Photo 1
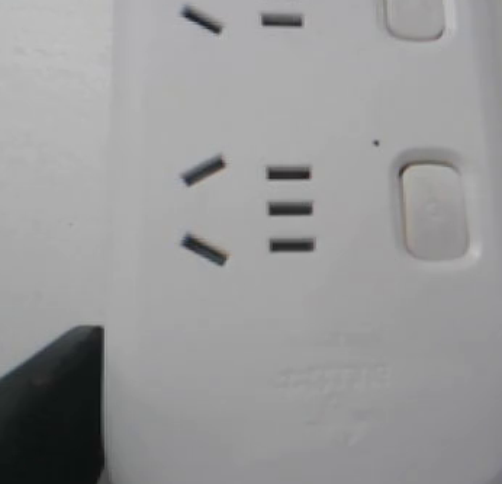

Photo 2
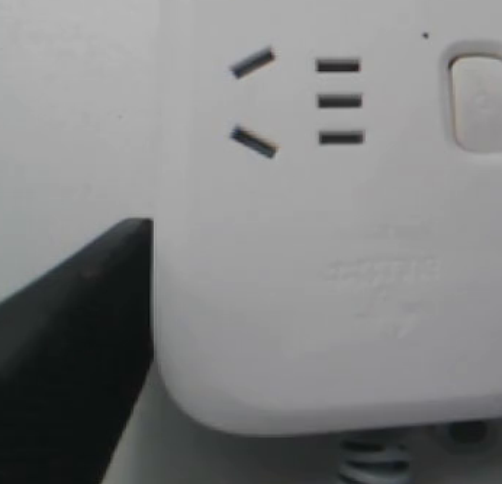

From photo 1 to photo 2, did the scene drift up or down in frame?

up

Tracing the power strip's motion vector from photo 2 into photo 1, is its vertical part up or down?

down

